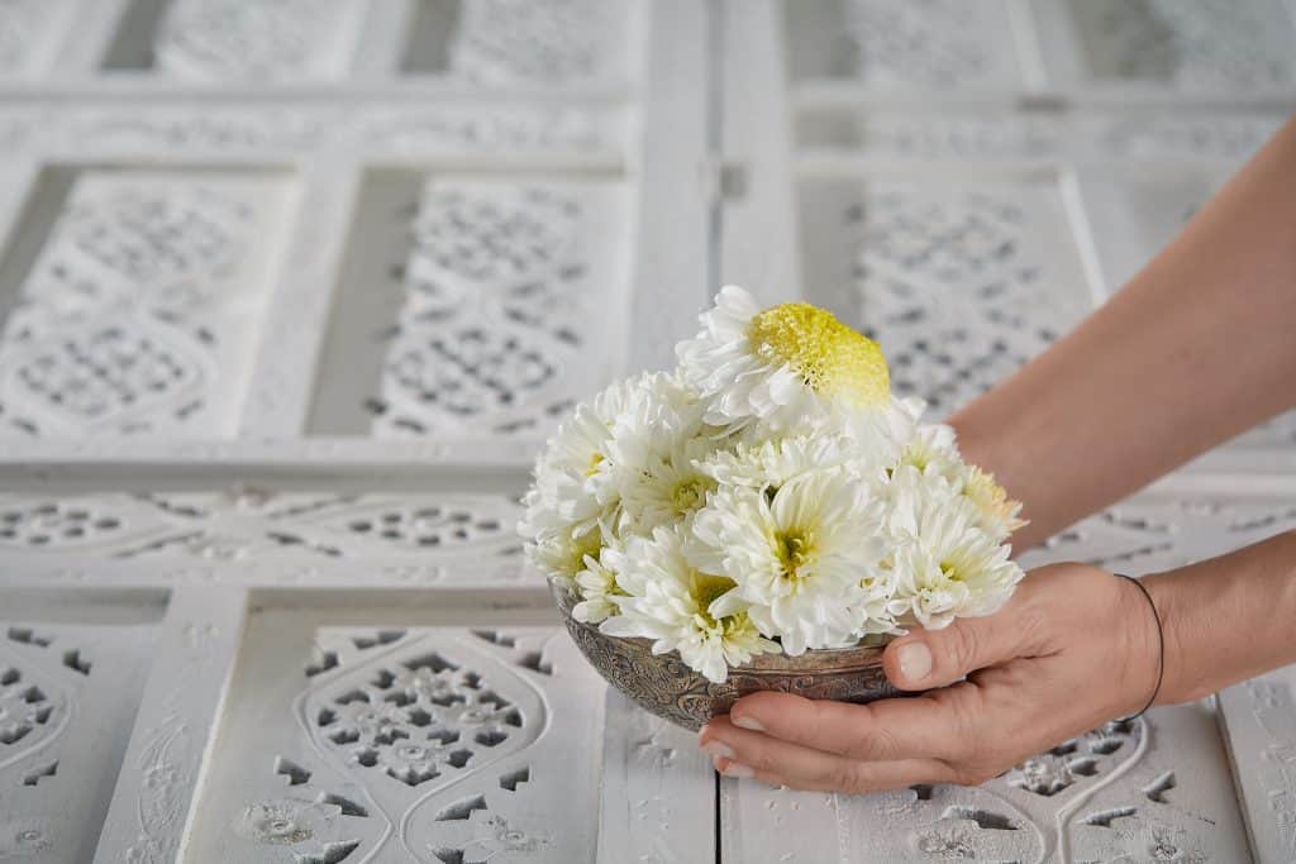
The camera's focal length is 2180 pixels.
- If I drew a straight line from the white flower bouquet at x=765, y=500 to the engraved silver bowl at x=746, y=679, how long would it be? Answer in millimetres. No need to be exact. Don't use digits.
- Eighty-four millimetres
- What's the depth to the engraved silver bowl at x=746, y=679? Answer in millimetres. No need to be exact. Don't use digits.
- Eight hundred sixteen millimetres
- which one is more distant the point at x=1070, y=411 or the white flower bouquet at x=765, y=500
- The point at x=1070, y=411
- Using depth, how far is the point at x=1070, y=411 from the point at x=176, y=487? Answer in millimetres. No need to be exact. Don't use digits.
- Four hundred forty-two millimetres
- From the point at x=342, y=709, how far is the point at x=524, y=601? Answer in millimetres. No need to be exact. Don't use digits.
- One hundred seven millimetres
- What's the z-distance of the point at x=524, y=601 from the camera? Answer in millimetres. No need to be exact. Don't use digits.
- One thousand seven millimetres
